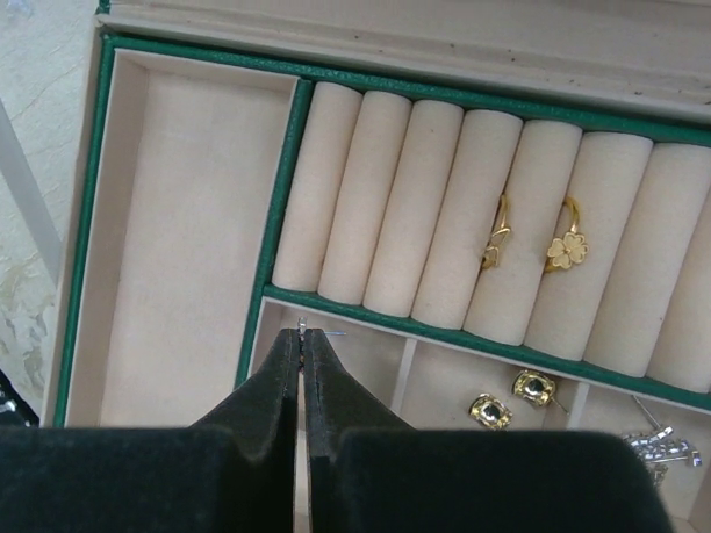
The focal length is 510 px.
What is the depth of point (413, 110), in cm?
14.4
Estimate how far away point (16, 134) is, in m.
0.238
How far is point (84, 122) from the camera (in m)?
0.160
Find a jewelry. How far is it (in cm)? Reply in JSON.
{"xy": [501, 231], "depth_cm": 14.0}
